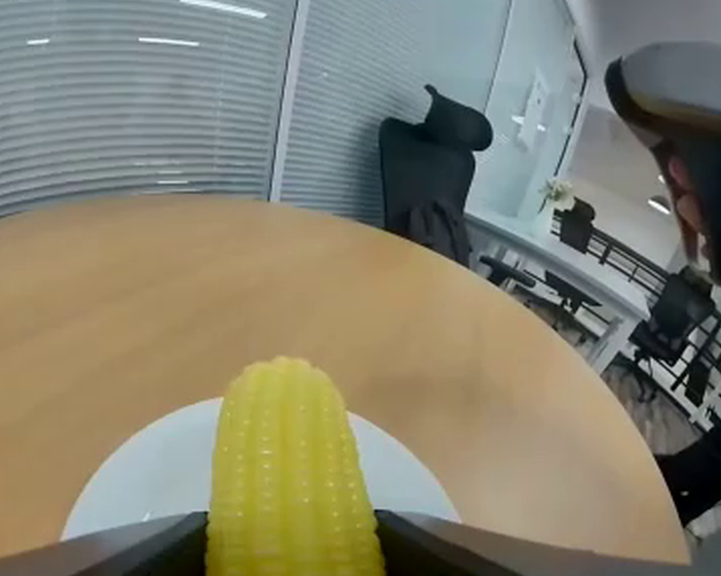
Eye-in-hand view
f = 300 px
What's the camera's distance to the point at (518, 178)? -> Maybe 2142 mm.
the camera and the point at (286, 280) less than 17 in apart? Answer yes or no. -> yes
